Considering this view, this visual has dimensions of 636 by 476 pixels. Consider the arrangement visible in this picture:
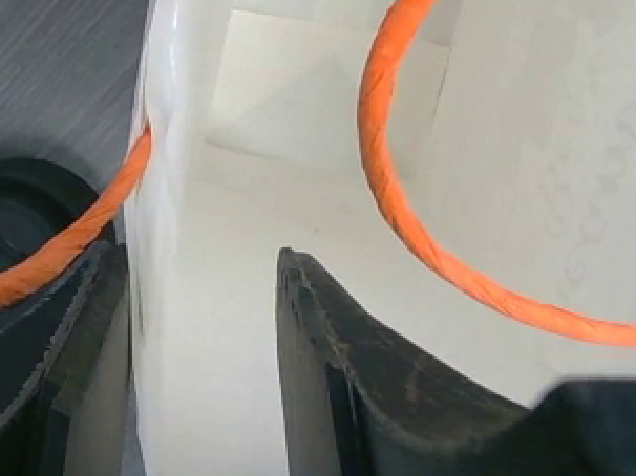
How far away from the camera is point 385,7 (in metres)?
0.378

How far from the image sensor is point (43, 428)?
0.073 meters

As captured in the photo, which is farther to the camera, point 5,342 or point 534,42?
point 534,42

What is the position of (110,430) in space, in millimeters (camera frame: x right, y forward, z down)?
(-29, 115, 27)

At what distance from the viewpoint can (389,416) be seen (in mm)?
75

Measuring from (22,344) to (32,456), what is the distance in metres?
0.028

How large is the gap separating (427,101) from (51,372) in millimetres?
329

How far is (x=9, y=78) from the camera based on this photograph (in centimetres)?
37.4

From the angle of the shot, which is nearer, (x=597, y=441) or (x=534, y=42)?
(x=597, y=441)

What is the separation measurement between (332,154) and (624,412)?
368 millimetres

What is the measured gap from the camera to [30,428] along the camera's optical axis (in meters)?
0.071

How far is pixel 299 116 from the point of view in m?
0.393

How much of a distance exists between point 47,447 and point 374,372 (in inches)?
1.37

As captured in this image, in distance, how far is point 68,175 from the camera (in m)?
0.389

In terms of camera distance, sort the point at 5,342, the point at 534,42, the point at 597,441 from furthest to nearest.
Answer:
the point at 534,42 → the point at 5,342 → the point at 597,441

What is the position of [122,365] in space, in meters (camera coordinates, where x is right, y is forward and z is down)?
(-0.030, 0.128, 0.020)

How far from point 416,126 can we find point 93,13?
0.162 meters

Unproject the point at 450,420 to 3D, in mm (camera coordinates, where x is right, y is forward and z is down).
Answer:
(11, 76, 16)

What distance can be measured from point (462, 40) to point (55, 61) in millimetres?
190

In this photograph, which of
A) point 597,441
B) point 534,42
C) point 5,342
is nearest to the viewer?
point 597,441

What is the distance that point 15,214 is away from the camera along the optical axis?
35.7cm

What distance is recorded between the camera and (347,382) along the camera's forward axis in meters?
0.087
